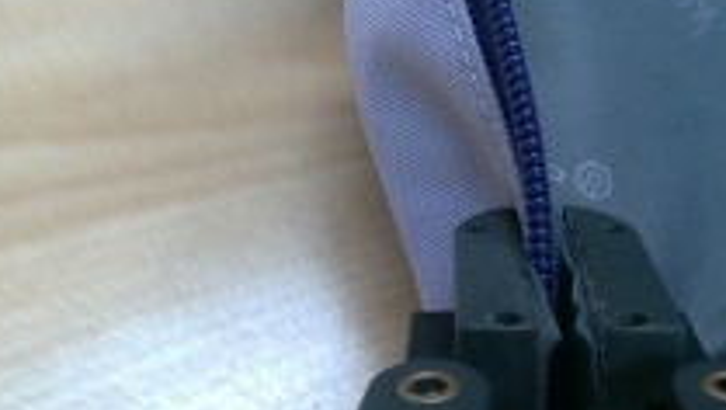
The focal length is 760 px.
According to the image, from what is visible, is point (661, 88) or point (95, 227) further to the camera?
point (661, 88)

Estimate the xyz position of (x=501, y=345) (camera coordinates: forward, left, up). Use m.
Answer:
(0.079, -0.015, -0.015)

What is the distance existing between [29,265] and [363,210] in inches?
2.30

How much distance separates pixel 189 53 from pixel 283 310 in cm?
5.9

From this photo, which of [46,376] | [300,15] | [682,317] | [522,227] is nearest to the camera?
[682,317]

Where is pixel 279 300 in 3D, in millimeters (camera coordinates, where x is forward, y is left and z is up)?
(140, 15, -18)

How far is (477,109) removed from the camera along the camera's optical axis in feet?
0.348

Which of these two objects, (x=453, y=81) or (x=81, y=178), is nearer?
(x=453, y=81)

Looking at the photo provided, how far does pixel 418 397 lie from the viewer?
0.238ft

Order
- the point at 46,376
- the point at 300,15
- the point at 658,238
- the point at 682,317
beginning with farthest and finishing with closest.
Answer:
the point at 300,15, the point at 658,238, the point at 46,376, the point at 682,317

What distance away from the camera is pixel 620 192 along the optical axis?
156 millimetres

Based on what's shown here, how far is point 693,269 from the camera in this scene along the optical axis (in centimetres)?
15.0

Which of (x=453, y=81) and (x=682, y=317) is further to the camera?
(x=453, y=81)

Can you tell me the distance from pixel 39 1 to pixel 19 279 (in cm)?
6.0

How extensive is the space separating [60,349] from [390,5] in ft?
0.254

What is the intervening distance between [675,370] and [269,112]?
0.343 feet

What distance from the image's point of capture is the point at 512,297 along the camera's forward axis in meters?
0.085

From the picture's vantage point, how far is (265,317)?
5.44 inches

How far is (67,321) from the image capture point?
13.5 centimetres

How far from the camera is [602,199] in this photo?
0.155m

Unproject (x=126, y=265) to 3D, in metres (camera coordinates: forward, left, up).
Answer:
(0.141, 0.041, -0.011)

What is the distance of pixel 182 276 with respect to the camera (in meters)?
0.141

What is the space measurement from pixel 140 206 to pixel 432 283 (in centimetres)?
5.8
